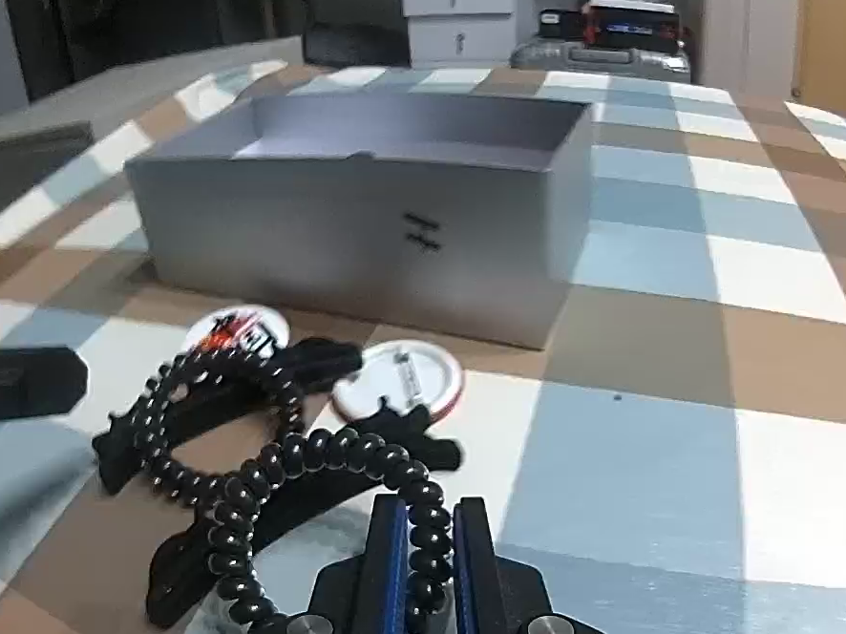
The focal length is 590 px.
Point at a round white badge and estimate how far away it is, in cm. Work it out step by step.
Location: (402, 372)
Edges: (339, 381), (463, 379)
Size in the image = √((463 - 339)² + (381 - 379)²) = 124 px
Physical size ≈ 4.0 cm
Depth = focal length × physical size / size in the image = 590 × 4.0 / 124 = 19.0 cm
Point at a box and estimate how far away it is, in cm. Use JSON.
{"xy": [439, 213], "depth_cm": 18.1}
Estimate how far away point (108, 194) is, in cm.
38.8
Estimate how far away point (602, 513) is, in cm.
14.4
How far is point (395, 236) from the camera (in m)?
0.192
